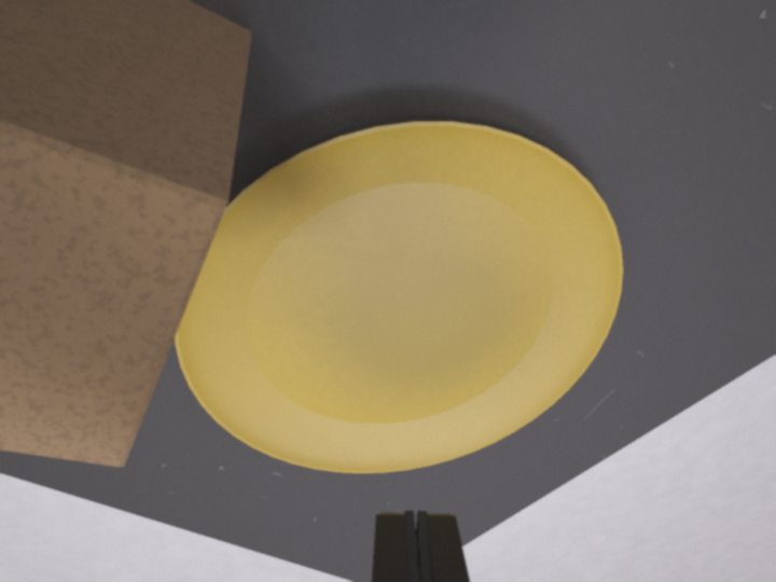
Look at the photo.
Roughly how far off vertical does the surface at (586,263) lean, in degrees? 69
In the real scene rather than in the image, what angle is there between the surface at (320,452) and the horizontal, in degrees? 24
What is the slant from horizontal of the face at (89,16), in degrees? 90
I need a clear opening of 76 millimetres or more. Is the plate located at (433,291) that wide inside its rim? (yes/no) Yes.
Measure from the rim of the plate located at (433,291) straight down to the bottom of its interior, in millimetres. 9
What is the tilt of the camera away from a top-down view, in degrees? 38
